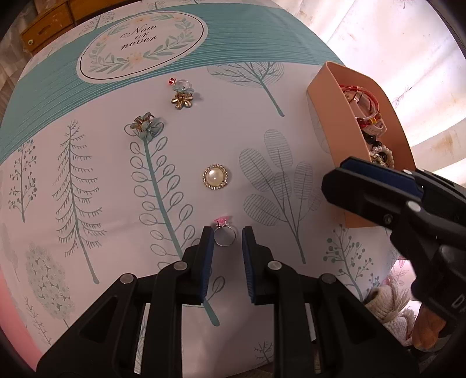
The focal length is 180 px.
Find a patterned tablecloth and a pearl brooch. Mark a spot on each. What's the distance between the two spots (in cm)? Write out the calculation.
Patterned tablecloth: at (87, 163), depth: about 12.7 cm
Pearl brooch: at (215, 176), depth: about 14.2 cm
Difference in the image plane: about 12.0 cm
Depth difference = 14.2 - 12.7 = 1.5 cm
Straight-line distance = sqrt(difference in the image plane^2 + depth difference^2) = sqrt(12.0^2 + 1.5^2) = 12.1 cm
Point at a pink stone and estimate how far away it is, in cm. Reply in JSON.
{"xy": [223, 234], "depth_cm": 13.4}
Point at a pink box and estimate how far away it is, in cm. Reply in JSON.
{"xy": [323, 116], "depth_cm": 16.9}
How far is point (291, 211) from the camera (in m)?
0.147
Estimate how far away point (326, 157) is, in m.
0.166
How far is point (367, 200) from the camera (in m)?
0.063
